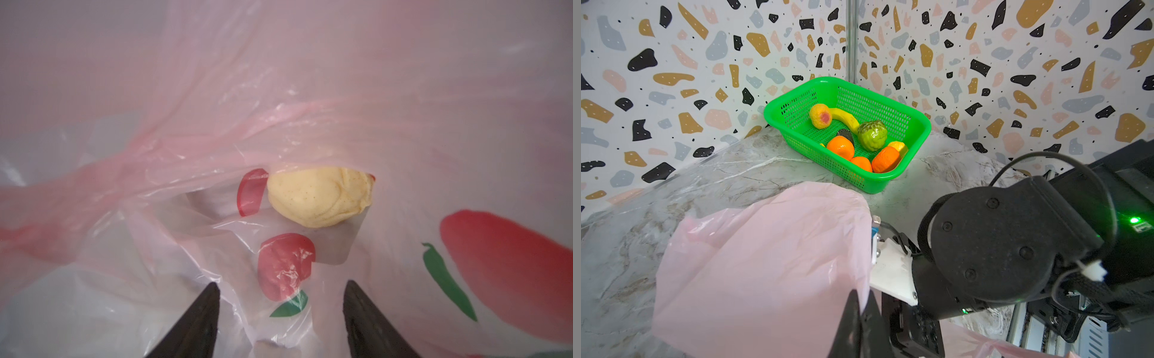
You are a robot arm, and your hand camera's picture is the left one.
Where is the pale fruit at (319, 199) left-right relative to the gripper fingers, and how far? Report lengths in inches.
Right: 1.2 in
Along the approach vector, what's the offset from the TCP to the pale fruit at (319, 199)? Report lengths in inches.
2.8 in
